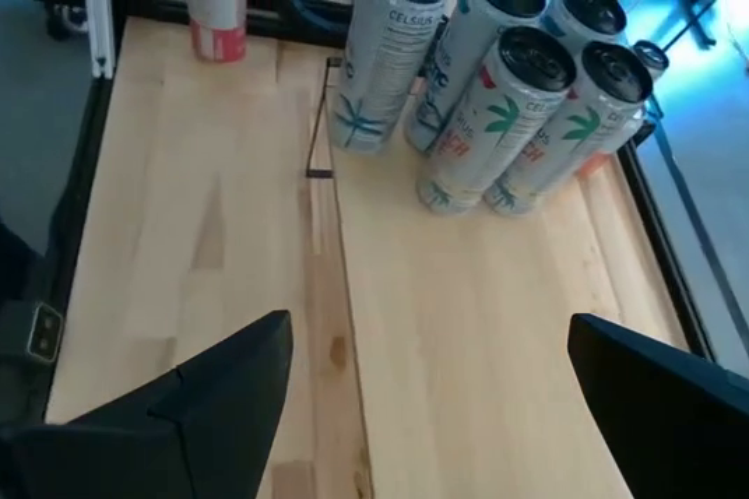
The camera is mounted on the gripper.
If the column index for the silver can at 393,23 were accidentally copied from the slim dark-topped can at 582,21, would it be too small or too large, with columns numbered left to right?
Too large.
Suppose the silver can at 393,23 slid a tiny bit left within the picture. Would its on-screen distance from the slim dark-topped can at 582,21 grow?
Yes.
